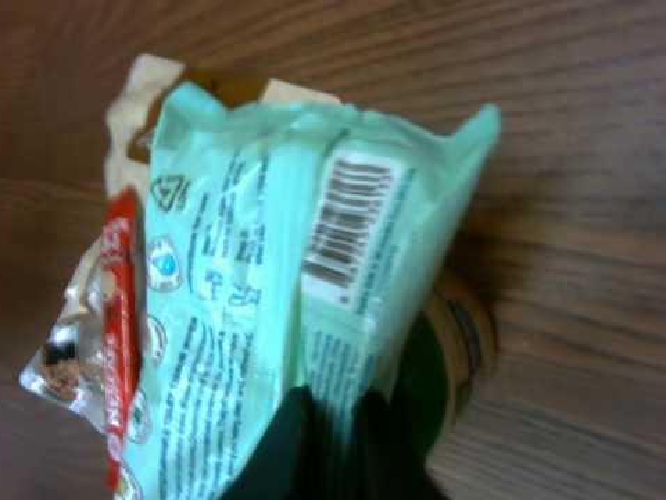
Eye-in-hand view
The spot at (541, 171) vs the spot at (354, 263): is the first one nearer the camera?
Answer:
no
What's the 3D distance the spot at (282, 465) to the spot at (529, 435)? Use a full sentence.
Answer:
Between the spot at (282, 465) and the spot at (529, 435), the distance is 13.6 cm.
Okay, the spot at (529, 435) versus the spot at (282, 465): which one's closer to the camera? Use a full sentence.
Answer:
Of the spot at (529, 435) and the spot at (282, 465), the lower depth value goes to the spot at (282, 465).
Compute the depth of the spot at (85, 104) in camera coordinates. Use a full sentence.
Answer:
Along the camera's viewing axis, the spot at (85, 104) is 31.7 cm out.
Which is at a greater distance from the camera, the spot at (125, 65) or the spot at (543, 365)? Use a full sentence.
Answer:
Between the spot at (125, 65) and the spot at (543, 365), the one lying at greater depth is the spot at (125, 65).
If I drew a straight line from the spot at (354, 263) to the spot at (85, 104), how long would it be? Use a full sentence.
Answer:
The spot at (85, 104) lies at a distance from the spot at (354, 263) of about 30.6 cm.
